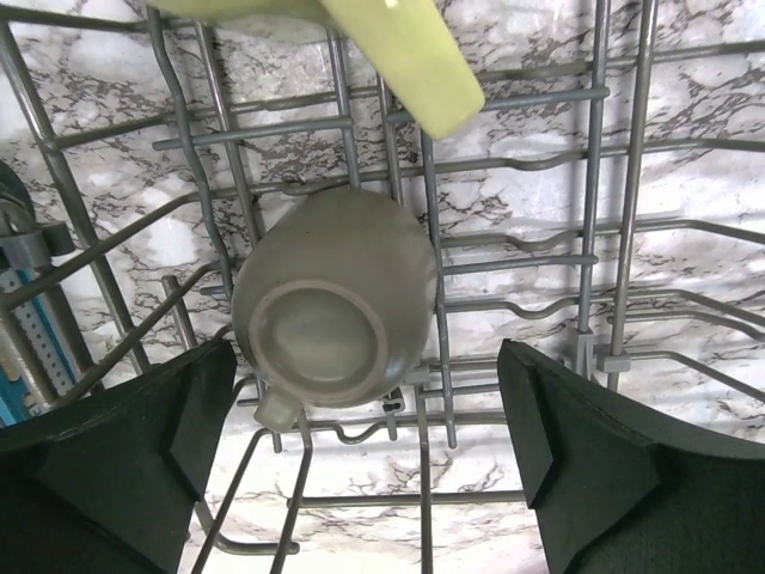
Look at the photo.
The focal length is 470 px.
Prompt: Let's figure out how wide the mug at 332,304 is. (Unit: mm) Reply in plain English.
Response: Measured across, the mug at 332,304 comes to 66 millimetres.

